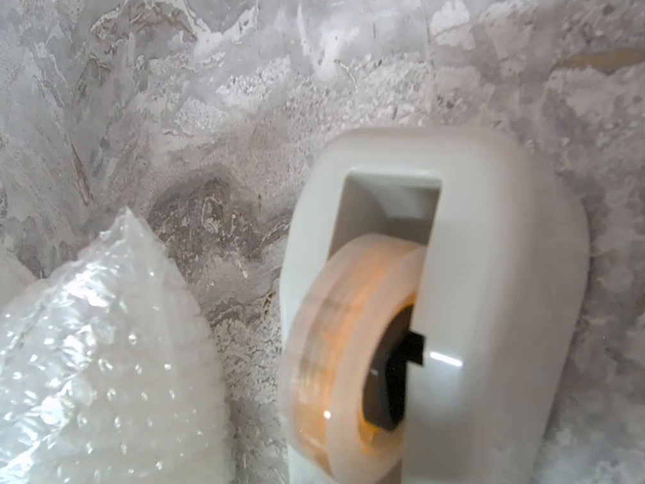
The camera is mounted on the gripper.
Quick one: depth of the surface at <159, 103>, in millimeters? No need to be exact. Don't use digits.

two hundred forty-four millimetres

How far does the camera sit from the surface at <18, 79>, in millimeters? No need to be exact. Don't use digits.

four hundred two millimetres

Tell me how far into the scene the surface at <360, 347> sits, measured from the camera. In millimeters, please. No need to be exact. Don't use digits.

seventy-eight millimetres

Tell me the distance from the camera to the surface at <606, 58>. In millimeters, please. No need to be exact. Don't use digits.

one hundred twelve millimetres

